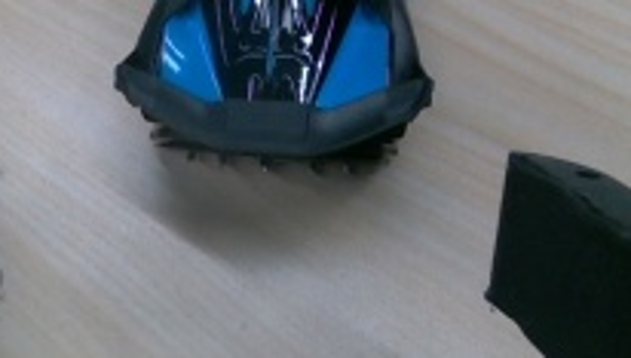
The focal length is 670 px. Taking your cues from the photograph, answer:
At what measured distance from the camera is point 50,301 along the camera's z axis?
0.496ft

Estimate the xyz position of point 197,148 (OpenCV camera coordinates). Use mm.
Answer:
(-31, -8, 172)

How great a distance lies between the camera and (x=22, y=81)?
0.182 meters

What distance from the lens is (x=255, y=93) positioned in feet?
0.476

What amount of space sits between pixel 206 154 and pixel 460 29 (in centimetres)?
8.0

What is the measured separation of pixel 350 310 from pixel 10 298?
80 mm

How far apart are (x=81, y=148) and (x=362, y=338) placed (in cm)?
8.6

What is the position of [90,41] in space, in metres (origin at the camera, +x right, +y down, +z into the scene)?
(-0.067, -0.041, 0.190)

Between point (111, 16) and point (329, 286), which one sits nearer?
point (329, 286)

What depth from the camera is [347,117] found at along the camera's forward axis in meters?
0.140

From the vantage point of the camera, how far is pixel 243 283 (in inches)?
6.14

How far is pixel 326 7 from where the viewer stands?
6.20 inches

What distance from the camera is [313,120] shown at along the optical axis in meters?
0.139

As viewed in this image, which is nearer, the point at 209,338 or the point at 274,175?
the point at 209,338

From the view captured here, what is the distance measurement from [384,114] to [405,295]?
1.68 inches

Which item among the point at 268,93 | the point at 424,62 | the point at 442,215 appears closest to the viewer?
the point at 268,93

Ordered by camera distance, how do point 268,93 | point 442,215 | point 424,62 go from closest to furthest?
point 268,93
point 442,215
point 424,62

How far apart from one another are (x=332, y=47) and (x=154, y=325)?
7.5 centimetres

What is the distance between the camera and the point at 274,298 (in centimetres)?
15.4

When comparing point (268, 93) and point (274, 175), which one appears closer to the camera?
point (268, 93)

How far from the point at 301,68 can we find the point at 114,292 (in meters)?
0.068

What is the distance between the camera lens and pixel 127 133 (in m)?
0.175

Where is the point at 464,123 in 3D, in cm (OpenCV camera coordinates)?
(3.7, -1.4, 17.9)
